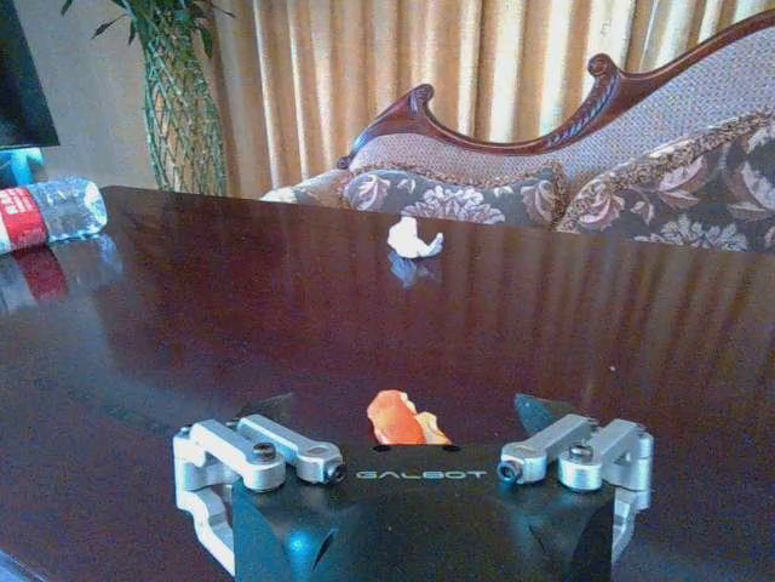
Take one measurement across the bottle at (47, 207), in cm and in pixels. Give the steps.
True size ~ 5.9 cm
Endpoints: (43, 184), (55, 241)
Size in the image = sqrt((55 - 43)**2 + (241 - 184)**2) = 58 px
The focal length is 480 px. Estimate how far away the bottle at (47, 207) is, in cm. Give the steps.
Distance = focal length * true size / size in the image = 480 * 5.9 / 58 = 48.8 cm
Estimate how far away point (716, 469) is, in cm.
20.6
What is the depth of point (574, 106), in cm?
192.4
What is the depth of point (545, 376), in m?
0.269
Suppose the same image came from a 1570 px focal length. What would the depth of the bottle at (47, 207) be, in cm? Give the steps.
Distance = focal length * true size / size in the image = 1570 * 5.9 / 58 = 159.7 cm
